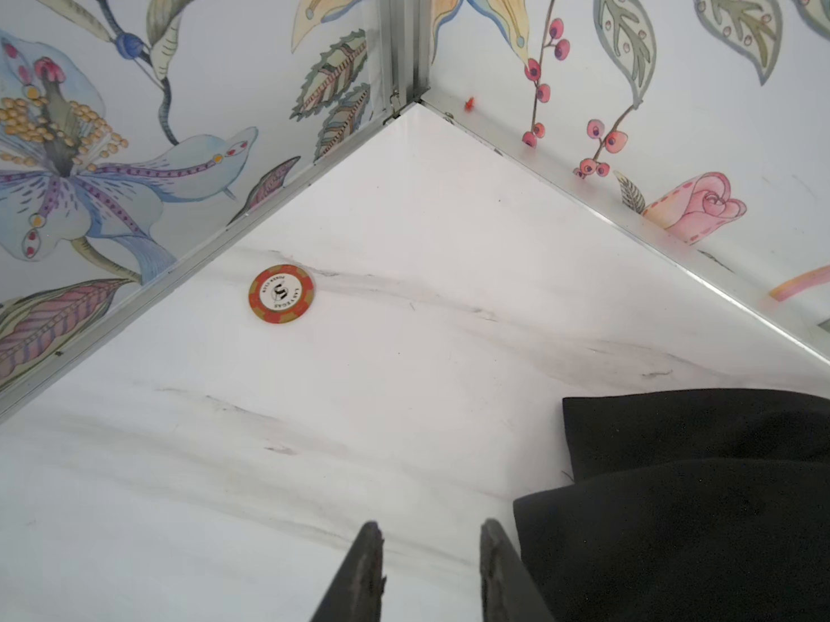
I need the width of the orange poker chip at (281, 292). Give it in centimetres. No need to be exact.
Approx. 4 centimetres.

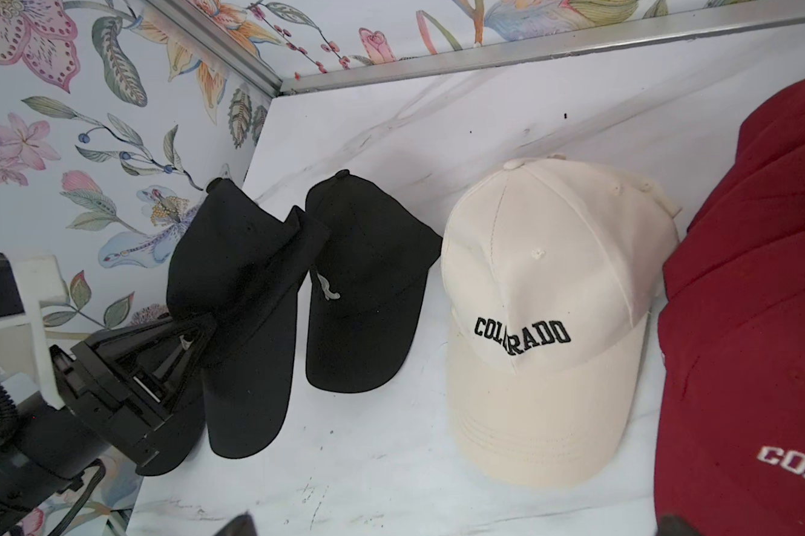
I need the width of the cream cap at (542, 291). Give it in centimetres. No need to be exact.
Approx. 16 centimetres.

